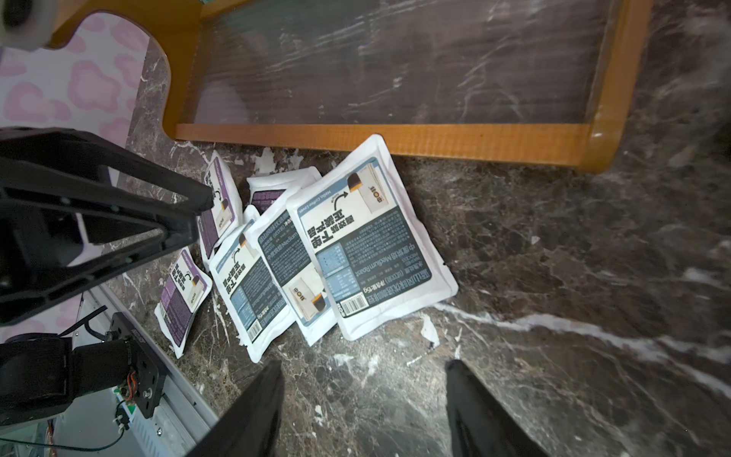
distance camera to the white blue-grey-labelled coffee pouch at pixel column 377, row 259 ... 19 cm
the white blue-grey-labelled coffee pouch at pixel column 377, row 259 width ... 9 cm
